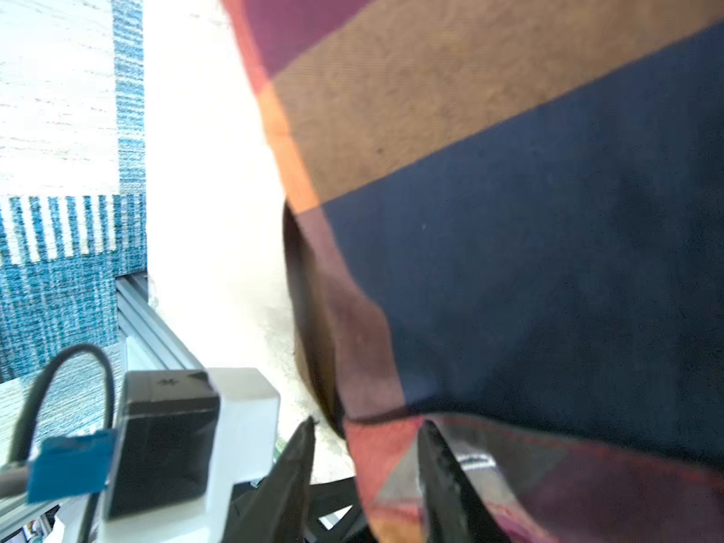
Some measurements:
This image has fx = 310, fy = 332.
### depth from camera for the black block at (161,442)
(Unit: mm) A rough figure will do. Number only.
87

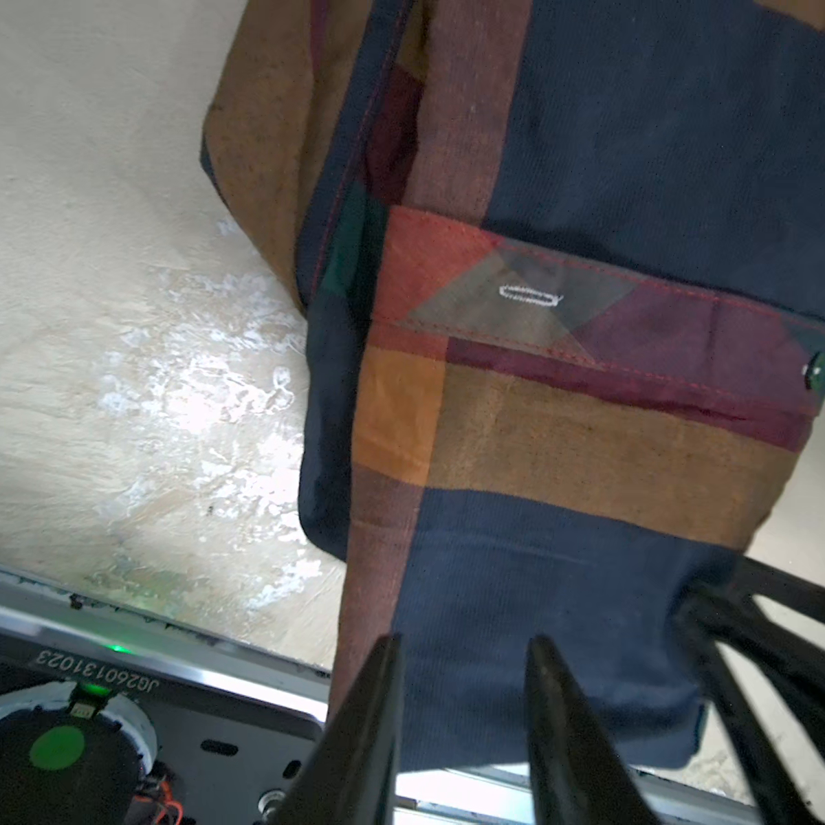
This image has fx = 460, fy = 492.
### depth from camera for the white-stitched buttonhole at (529,294)
(Unit: mm) A rough figure will do. Number only.
134

